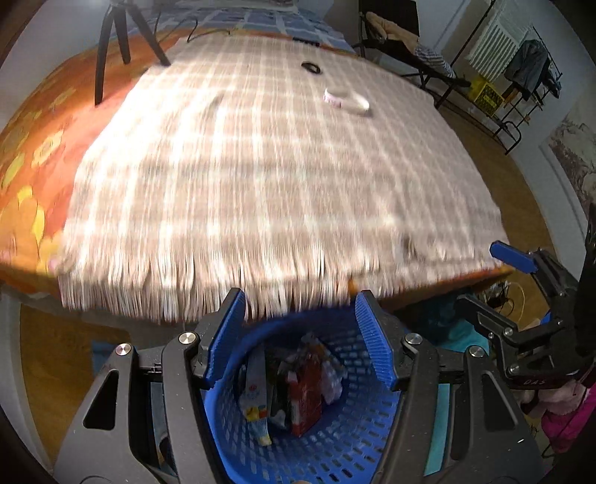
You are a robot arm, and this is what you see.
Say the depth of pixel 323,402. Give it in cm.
Roughly 34.9 centimetres.
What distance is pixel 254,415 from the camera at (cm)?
Roughly 25.8 centimetres.
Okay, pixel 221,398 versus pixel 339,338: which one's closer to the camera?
Pixel 221,398.
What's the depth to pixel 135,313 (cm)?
Roughly 13.1 centimetres.
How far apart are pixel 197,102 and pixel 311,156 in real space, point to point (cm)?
Roughly 15.3 centimetres.
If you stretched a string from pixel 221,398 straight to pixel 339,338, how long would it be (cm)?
Roughly 22.6 centimetres.
